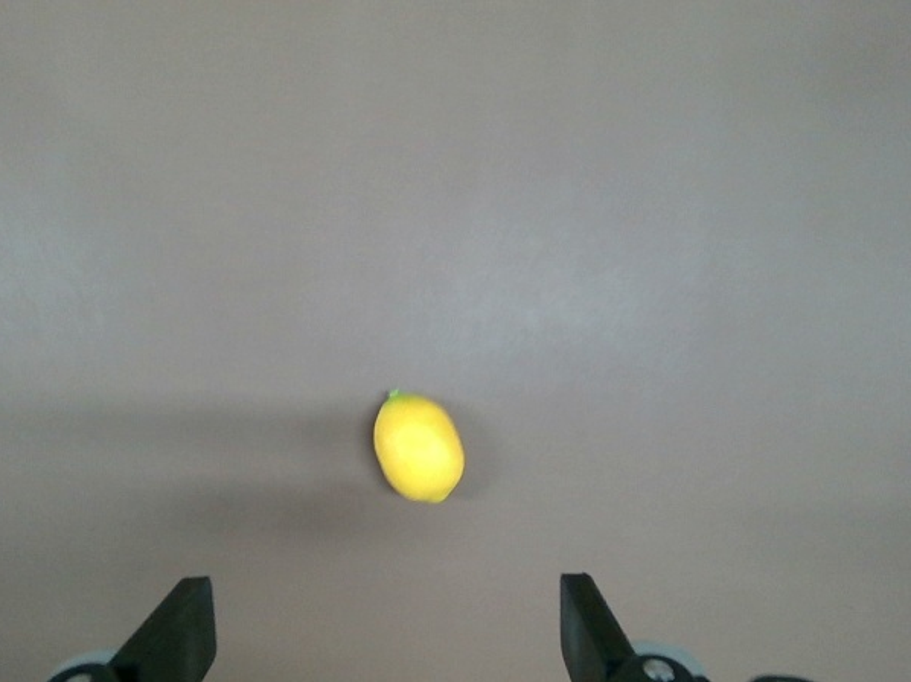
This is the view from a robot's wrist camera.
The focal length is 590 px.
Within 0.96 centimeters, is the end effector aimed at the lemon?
Nope
